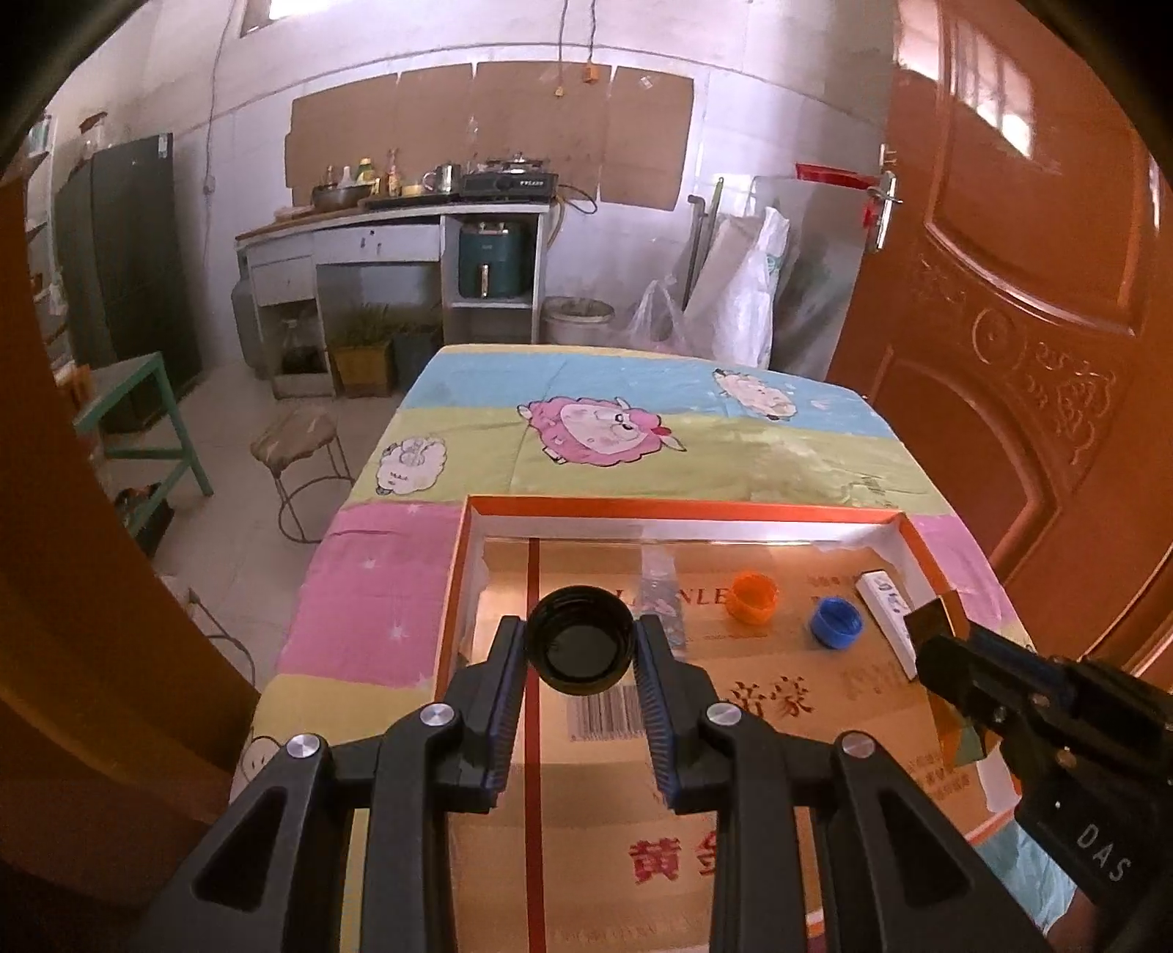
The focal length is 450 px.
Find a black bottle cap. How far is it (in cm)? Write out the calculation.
Position in the image: (583, 649)
Edge pixels: (580, 586), (580, 696)
Span in pixels = 696 - 586 = 110 px
True span: about 3.1 cm
Depth = focal length * true span / span in pixels = 450 * 3.1 / 110 = 12.7 cm
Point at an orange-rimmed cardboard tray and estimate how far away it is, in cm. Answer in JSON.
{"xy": [682, 511], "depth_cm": 25.6}
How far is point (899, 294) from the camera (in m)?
0.641
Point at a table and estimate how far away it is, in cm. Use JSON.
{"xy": [624, 411], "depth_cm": 39.0}
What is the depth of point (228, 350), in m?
1.816
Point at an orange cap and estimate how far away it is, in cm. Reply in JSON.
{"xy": [752, 594], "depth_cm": 23.7}
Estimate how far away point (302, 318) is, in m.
1.445
